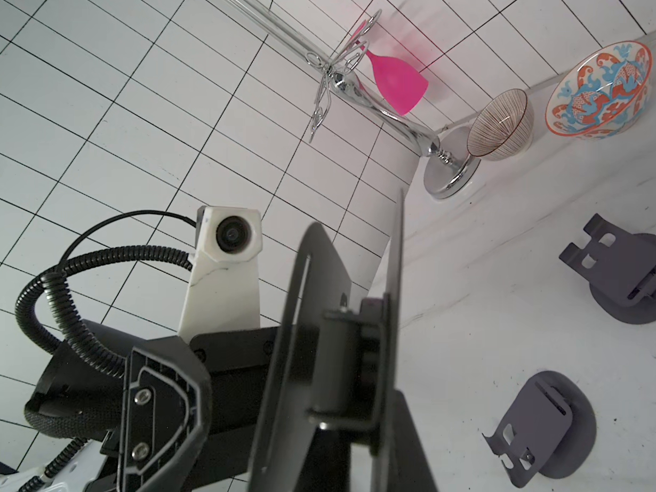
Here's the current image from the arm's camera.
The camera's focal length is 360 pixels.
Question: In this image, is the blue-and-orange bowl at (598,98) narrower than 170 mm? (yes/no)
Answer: yes

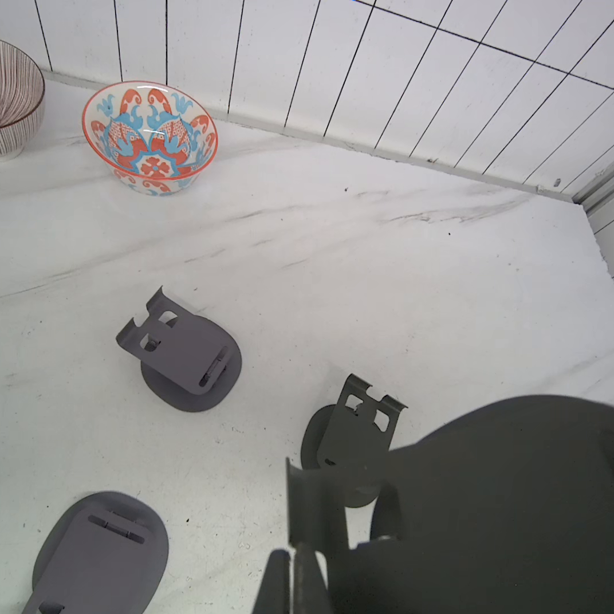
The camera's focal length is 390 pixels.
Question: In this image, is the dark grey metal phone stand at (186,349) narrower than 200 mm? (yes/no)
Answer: yes

